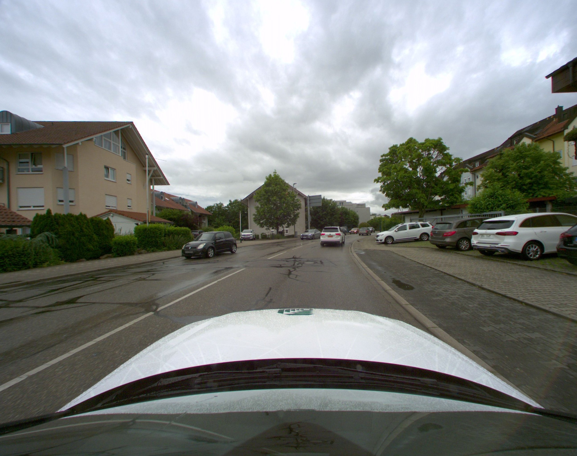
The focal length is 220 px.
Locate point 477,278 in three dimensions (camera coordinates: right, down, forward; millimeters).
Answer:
(4809, 1328, 5627)

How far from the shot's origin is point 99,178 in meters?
20.2

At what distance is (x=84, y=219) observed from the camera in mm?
12256

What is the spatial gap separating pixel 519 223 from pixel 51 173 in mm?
28663

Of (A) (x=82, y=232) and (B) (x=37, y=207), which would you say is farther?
(B) (x=37, y=207)

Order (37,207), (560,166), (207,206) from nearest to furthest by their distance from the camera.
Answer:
(37,207), (560,166), (207,206)

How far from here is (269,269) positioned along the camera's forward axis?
314 inches

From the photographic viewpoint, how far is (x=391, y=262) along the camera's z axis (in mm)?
8880

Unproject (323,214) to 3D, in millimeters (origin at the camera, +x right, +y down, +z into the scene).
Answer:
(7138, -2757, 50314)

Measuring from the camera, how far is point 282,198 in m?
33.2

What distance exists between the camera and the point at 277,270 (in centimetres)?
777

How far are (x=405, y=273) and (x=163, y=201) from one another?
2091 inches

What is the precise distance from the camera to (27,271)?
858 centimetres

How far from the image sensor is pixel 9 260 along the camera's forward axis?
8916 mm

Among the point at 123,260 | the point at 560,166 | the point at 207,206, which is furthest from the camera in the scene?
the point at 207,206

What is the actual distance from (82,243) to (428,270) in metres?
16.8

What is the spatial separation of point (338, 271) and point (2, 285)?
34.3ft

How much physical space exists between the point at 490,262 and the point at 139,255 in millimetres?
17025

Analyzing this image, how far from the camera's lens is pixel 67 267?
9.42 meters

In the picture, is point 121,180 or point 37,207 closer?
point 37,207

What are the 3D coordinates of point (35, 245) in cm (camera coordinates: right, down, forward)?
(-1131, 80, 949)

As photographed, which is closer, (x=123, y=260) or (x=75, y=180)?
(x=123, y=260)

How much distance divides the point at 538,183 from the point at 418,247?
85.2ft
